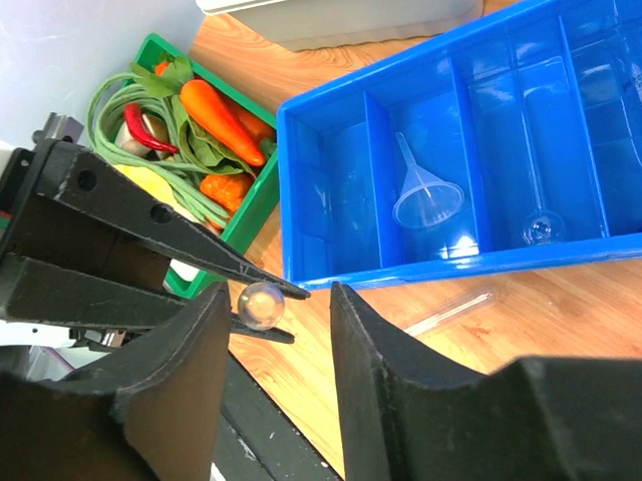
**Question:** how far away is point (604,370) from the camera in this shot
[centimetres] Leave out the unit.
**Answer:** 3.6

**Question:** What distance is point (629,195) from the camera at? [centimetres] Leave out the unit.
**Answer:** 35.1

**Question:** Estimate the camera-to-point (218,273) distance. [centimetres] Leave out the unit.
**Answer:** 18.7

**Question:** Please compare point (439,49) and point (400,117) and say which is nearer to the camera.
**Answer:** point (439,49)

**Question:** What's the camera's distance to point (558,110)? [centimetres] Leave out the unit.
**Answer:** 38.9

